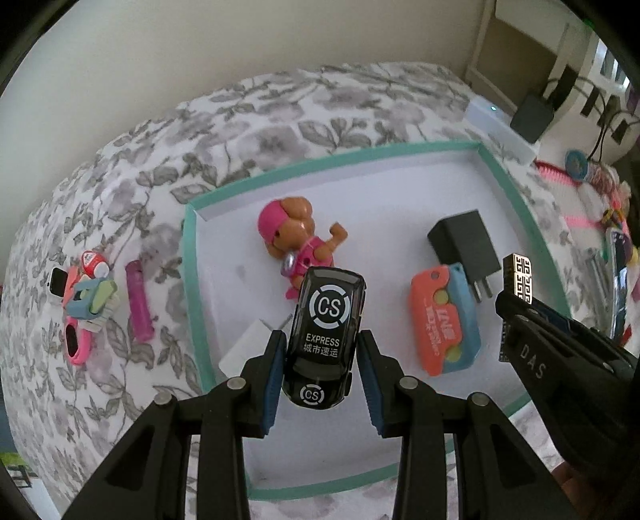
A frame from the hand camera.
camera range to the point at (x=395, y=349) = 6 inches
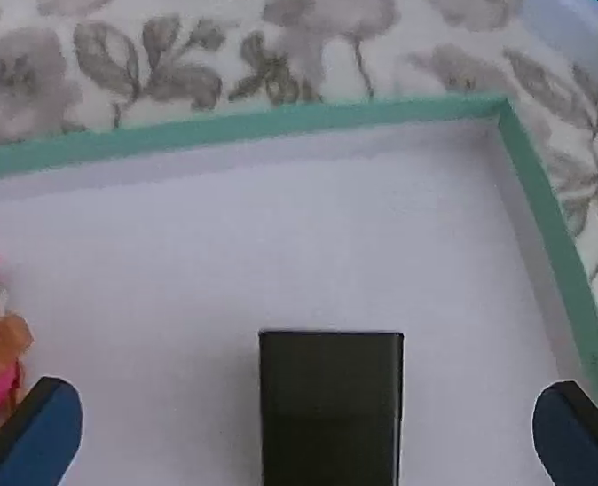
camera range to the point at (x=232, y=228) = 8 inches
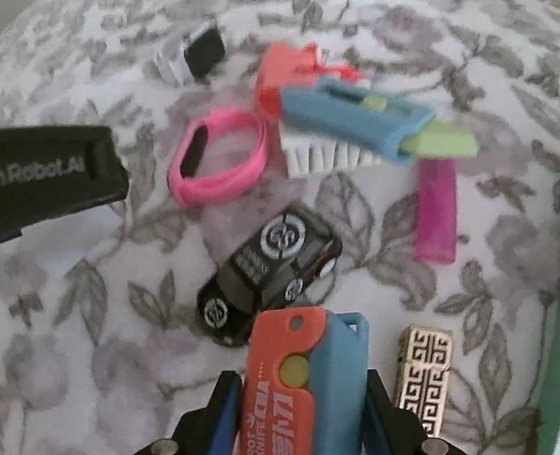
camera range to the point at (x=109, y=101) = 10 inches
